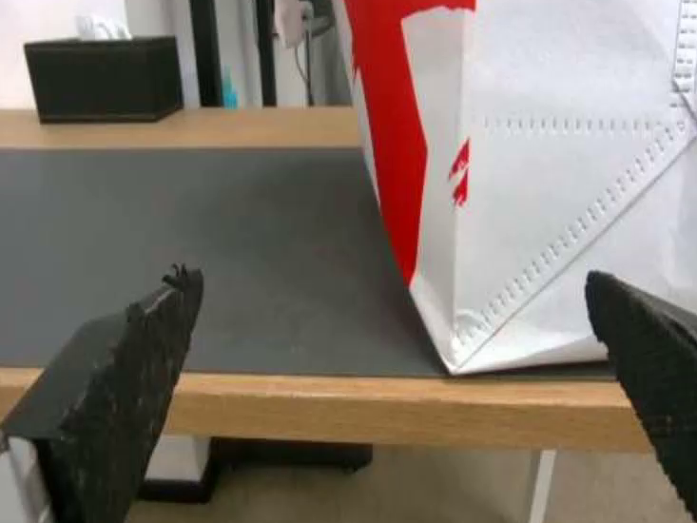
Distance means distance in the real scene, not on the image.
Q1. The spot at pixel (215,149) from the spot at pixel (211,10), distance?
A1. Roughly 46 cm.

Q2. What's the range from the camera to the spot at pixel (573,4)?
A2. Estimated at 21 cm.

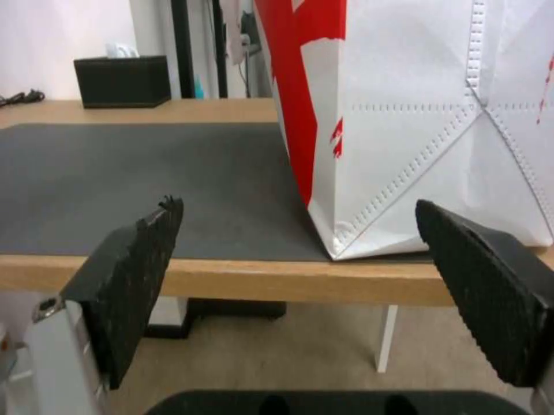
Q3. The spot at pixel (452,159) from the spot at pixel (76,298), distance?
A3. Roughly 26 cm.

Q4. What's the range from the camera to the spot at pixel (76,298)?
A4. Estimated at 7 cm.

